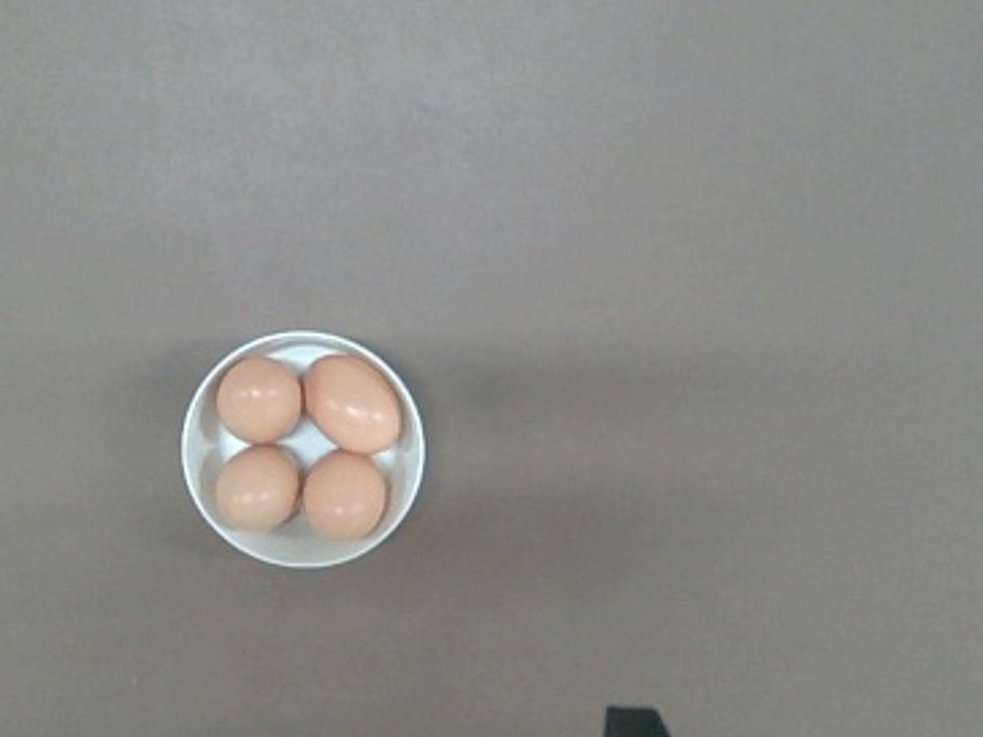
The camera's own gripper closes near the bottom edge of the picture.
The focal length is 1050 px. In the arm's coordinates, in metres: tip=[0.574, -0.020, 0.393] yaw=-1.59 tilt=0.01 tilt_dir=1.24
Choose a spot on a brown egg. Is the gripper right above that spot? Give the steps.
Brown egg: pixel (347, 394)
Where the gripper would land: (353, 390)
Offset right in the picture ≈ -0.003 m
Offset up in the picture ≈ -0.002 m
Picture right, in the arm's axes = (cos(yaw), sin(yaw)) = (cos(-1.59), sin(-1.59)) = (-0.019, -1.000)
Picture up, in the arm's axes = (-sin(yaw), cos(yaw)) = (1.000, -0.019)
Move = offset right × picture right + offset up × picture up = -0.003 × (-0.019, -1.000) + (-0.002) × (1.000, -0.019) = (-0.002, 0.003) m
Goal = tip + move = (0.574, -0.020) + (-0.002, 0.003) = (0.572, -0.017) m
Distance to move = √((-0.002)² + 0.003²) = 0.004 m
Lined up (within 0.02 m)? 0.004 < 0.02, so yes
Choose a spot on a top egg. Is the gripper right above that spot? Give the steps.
Top egg: pixel (264, 388)
Where the gripper would land: (353, 390)
Offset right in the picture ≈ -0.044 m
Offset up in the picture ≈ 0.002 m
Picture right, in the arm's axes = (cos(yaw), sin(yaw)) = (cos(-1.59), sin(-1.59)) = (-0.019, -1.000)
Picture up, in the arm's axes = (-sin(yaw), cos(yaw)) = (1.000, -0.019)
Move = offset right × picture right + offset up × picture up = -0.044 × (-0.019, -1.000) + 0.002 × (1.000, -0.019) = (0.003, 0.044) m
Goal = tip + move = (0.574, -0.020) + (0.003, 0.044) = (0.577, 0.024) m
Distance to move = √(0.003² + 0.044²) = 0.044 m
Lined up (within 0.02 m)? 0.044 ≥ 0.02, so no
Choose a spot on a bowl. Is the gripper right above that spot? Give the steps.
Bowl: pixel (209, 443)
Where the gripper would land: (353, 390)
Offset right in the picture ≈ -0.074 m
Offset up in the picture ≈ -0.028 m
Picture right, in the arm's axes = (cos(yaw), sin(yaw)) = (cos(-1.59), sin(-1.59)) = (-0.019, -1.000)
Picture up, in the arm's axes = (-sin(yaw), cos(yaw)) = (1.000, -0.019)
Move = offset right × picture right + offset up × picture up = -0.074 × (-0.019, -1.000) + (-0.028) × (1.000, -0.019) = (-0.027, 0.075) m
Goal = tip + move = (0.574, -0.020) + (-0.027, 0.075) = (0.547, 0.055) m
Distance to move = √((-0.027)² + 0.075²) = 0.080 m
Lined up (within 0.02 m)? 0.080 ≥ 0.02, so no
